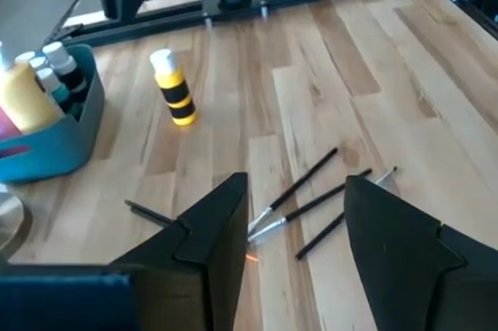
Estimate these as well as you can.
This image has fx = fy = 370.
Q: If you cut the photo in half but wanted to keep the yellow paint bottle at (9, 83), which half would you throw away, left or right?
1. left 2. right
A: 2. right
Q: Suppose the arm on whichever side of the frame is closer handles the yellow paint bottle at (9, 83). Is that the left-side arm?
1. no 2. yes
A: 2. yes
